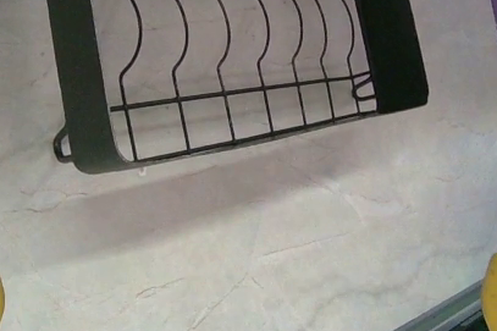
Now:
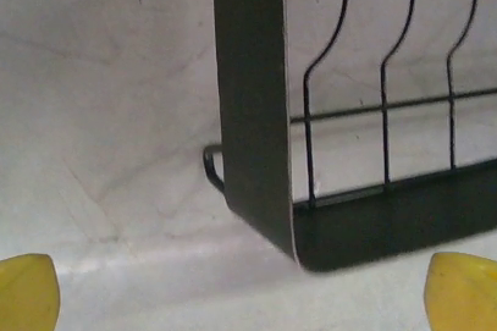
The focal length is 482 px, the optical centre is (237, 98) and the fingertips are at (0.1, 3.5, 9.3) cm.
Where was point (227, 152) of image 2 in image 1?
[70, 125]
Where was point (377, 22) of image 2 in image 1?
[168, 52]
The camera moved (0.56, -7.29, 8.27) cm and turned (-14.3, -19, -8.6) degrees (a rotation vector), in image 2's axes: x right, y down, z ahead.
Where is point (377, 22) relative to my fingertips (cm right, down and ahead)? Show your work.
Same point in image 1: (168, 52)
Lens distortion: small
Corrected for the turn = (168, 52) rotated by (14.3, 19, 8.6) degrees = (348, -75)
Disparity in y = -75 − 22 = -97 px
Pixels from centre = -75 − 98 = -173 px
Depth = (focal length × move down − pixels from centre × move ahead) / disparity = (482 × (-7.29) − (-173) × 8.27) / (-97) = (-3513.78 − (-1430.71)) / (-97) = -2083.07 / (-97) = 21.5 cm
Right of the camera = (x − centre x) × depth / focal length = (377 − 237) × 21.5 / 482 = 6.2 cm
Down from the camera = (y − centre y) × depth / focal length = (22 − 98) × 21.5 / 482 = -3.4 cm
Offset = (right, down, depth) − fingertips = (6.2, -3.4, 21.5) − (0.1, 3.5, 9.3) = (6.1, -6.9, 12.2) cm
Between the fingers? no
